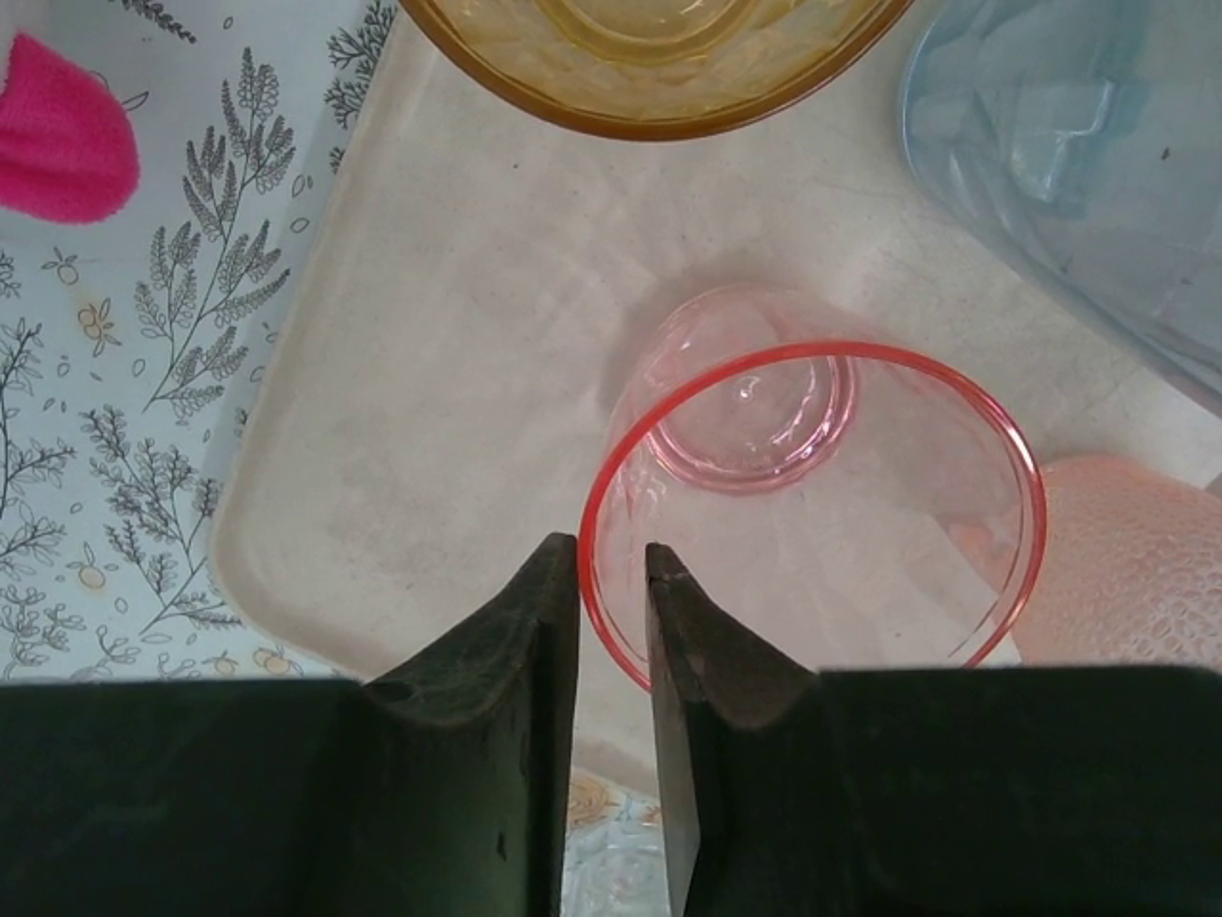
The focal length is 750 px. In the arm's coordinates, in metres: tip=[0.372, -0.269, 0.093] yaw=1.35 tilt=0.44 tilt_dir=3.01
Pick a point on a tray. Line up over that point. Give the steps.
Tray: at (422, 344)
Going straight down, the gripper lands at: (623, 418)
Gap right in the picture ~ -0.057 m
Gap up in the picture ~ 0.021 m
Picture right, in the arm's axes = (cos(yaw), sin(yaw)) = (cos(1.35), sin(1.35)) = (0.219, 0.976)
Picture up, in the arm's axes = (-sin(yaw), cos(yaw)) = (-0.976, 0.219)
Move = gap right * picture right + gap up * picture up = -0.057 * (0.219, 0.976) + 0.021 * (-0.976, 0.219) = (-0.033, -0.051) m
Goal = tip + move = (0.372, -0.269) + (-0.033, -0.051) = (0.339, -0.320) m
Length of the move = sqrt((-0.033)**2 + (-0.051)**2) = 0.061 m
Lined up before moving (within 0.02 m)? 0.061 >= 0.02, so no
